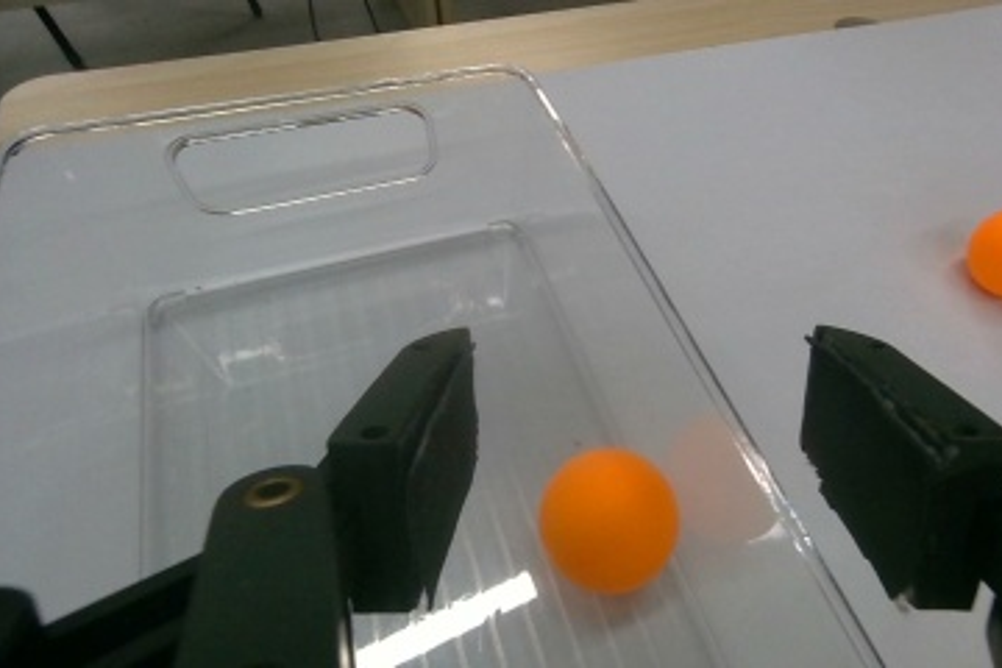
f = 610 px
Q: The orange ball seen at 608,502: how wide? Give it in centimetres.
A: Roughly 3.8cm.
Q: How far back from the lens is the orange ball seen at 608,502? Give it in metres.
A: Roughly 0.164m.
